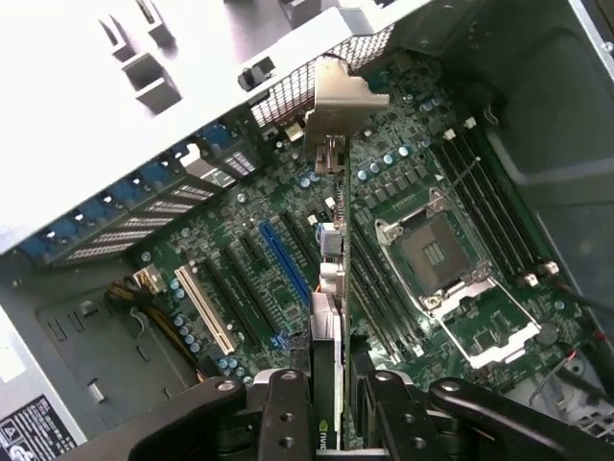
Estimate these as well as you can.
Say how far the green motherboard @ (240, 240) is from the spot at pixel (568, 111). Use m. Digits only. 0.253
